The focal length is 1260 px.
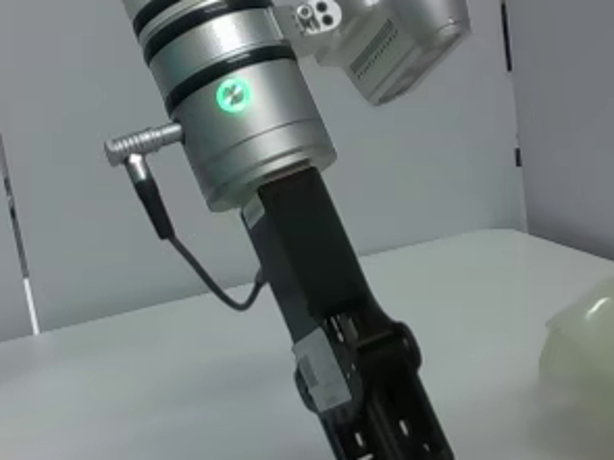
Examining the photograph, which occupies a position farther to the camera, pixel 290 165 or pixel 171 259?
pixel 171 259

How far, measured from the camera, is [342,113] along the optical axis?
0.978 meters

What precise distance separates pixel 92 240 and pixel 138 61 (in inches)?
5.41

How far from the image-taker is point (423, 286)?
2.992 ft

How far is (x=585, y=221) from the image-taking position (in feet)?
3.128

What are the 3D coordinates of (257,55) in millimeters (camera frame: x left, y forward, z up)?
(20, 496, 69)

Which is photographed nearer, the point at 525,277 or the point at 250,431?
the point at 250,431

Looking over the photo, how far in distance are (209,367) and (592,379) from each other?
28.8cm

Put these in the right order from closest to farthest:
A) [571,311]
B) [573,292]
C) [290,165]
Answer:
[290,165] → [571,311] → [573,292]

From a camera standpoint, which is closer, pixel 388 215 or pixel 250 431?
pixel 250 431

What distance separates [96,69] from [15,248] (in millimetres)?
144

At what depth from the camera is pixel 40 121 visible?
90.6 cm

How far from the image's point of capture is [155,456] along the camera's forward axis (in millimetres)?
668

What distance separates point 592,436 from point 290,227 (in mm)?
221

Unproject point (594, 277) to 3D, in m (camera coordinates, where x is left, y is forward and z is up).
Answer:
(-0.197, 0.874, -0.033)

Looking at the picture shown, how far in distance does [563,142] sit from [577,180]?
1.22 inches

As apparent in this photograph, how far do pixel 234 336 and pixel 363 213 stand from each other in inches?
7.62

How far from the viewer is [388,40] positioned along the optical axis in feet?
1.771

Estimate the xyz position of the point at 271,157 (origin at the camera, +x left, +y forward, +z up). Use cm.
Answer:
(1.4, 48.7, 2.8)

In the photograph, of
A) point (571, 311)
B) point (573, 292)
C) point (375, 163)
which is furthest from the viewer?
point (375, 163)

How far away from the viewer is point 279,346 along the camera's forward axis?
823 millimetres

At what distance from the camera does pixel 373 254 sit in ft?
3.325

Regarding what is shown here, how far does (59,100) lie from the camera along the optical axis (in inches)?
35.71
